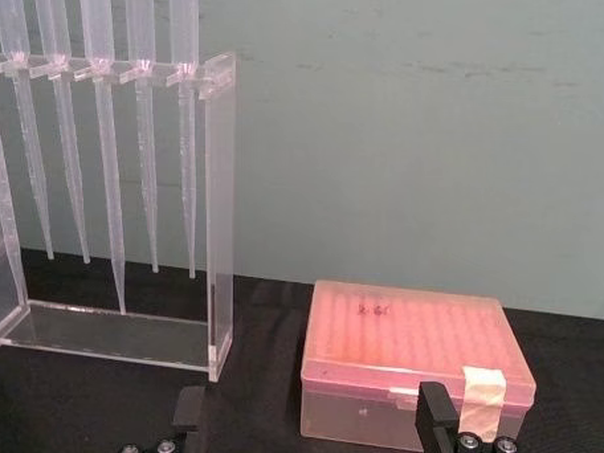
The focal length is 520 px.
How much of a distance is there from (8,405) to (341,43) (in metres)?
0.529

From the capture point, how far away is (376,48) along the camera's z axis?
2.112 ft

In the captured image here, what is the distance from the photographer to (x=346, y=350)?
11.11 inches

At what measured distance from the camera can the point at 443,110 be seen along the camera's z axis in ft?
2.209

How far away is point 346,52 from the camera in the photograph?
2.128ft

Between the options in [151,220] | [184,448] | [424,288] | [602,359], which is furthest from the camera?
[424,288]

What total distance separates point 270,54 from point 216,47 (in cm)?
7.0

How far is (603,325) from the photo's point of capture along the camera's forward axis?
1.328ft

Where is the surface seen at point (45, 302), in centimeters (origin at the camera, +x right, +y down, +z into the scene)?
(-18.2, 5.4, 35.9)

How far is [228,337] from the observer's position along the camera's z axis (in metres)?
0.347

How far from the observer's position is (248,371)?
333 mm

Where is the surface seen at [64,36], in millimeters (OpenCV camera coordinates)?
(-123, -99, 263)

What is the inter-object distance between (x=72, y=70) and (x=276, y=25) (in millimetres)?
419

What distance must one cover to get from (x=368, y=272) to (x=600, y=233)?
324 millimetres

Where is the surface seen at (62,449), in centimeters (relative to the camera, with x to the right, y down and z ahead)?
(-12.8, 12.0, 27.0)

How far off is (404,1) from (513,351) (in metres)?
0.464

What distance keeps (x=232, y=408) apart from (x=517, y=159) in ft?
1.784

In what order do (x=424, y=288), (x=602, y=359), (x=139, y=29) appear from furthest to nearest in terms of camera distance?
(x=424, y=288)
(x=602, y=359)
(x=139, y=29)

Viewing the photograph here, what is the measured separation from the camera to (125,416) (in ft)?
0.964

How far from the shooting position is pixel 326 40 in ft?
2.114

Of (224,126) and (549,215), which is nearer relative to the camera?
(224,126)

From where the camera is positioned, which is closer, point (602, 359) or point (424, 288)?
point (602, 359)

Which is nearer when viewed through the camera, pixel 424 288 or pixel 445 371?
pixel 445 371
